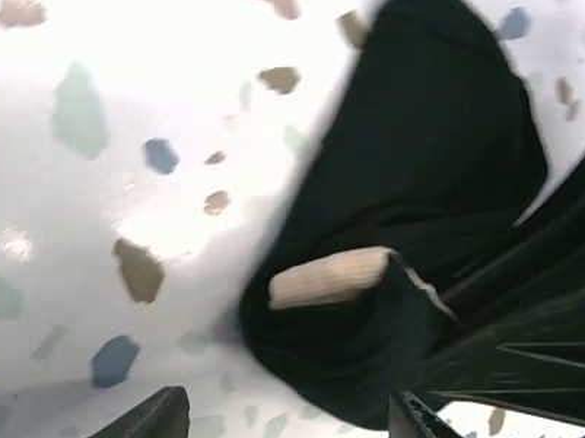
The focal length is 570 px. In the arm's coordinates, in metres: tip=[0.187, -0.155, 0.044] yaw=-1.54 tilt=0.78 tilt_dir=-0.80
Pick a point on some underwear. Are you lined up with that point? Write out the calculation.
Underwear: pixel (404, 199)
Going straight down, the gripper lands at: (220, 351)
Offset right in the picture ≈ 0.069 m
Offset up in the picture ≈ 0.041 m
Picture right, in the arm's axes = (cos(yaw), sin(yaw)) = (cos(-1.54), sin(-1.54)) = (0.031, -1.000)
Picture up, in the arm's axes = (-sin(yaw), cos(yaw)) = (1.000, 0.031)
Move = offset right × picture right + offset up × picture up = 0.069 × (0.031, -1.000) + 0.041 × (1.000, 0.031) = (0.043, -0.068) m
Goal = tip + move = (0.187, -0.155) + (0.043, -0.068) = (0.230, -0.223) m
Distance to move = √(0.043² + (-0.068)²) = 0.080 m
Lined up (within 0.02 m)? 0.080 ≥ 0.02, so no
